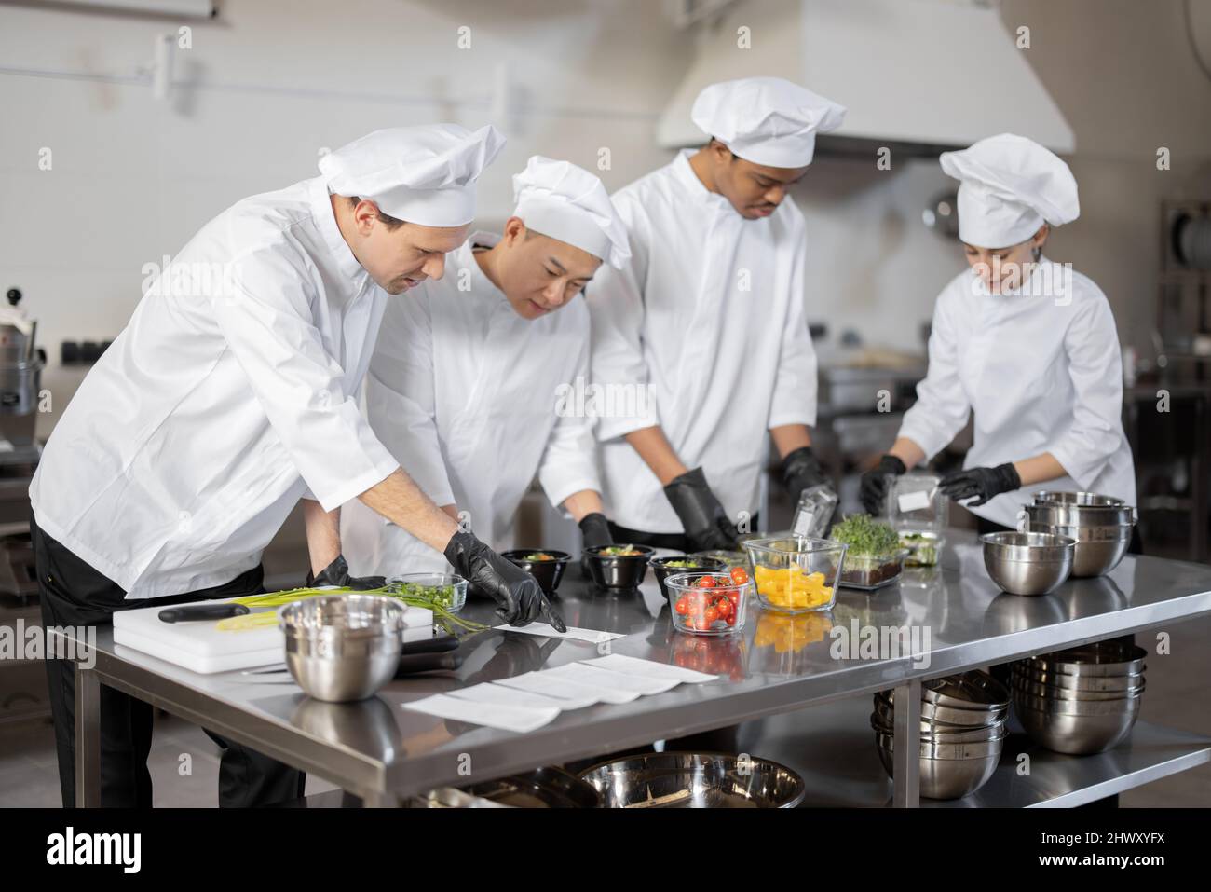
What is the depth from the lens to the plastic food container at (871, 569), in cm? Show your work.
Opposite edges: (841, 570), (903, 568)
Physical span across the view ~ 11.9 cm
Span in pixels = sqrt((903 - 841)**2 + (570 - 568)**2) = 62 px
Focal length ~ 1230 px
Depth = focal length * physical span / span in pixels = 1230 * 11.9 / 62 = 236.1 cm
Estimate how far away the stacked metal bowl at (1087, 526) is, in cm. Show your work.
Opposite edges: (1017, 528), (1136, 528)
Physical span across the view ~ 24.9 cm
Span in pixels = 1136 - 1017 = 119 px
Depth = focal length * physical span / span in pixels = 1230 * 24.9 / 119 = 257.4 cm
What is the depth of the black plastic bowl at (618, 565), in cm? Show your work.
Opposite edges: (583, 555), (653, 555)
Physical span across the view ~ 13.3 cm
Span in pixels = 653 - 583 = 70 px
Depth = focal length * physical span / span in pixels = 1230 * 13.3 / 70 = 233.7 cm
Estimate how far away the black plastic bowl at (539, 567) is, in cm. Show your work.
Opposite edges: (504, 552), (553, 596)
Physical span across the view ~ 12.5 cm
Span in pixels = sqrt((553 - 504)**2 + (596 - 552)**2) = 66 px
Depth = focal length * physical span / span in pixels = 1230 * 12.5 / 66 = 233.0 cm
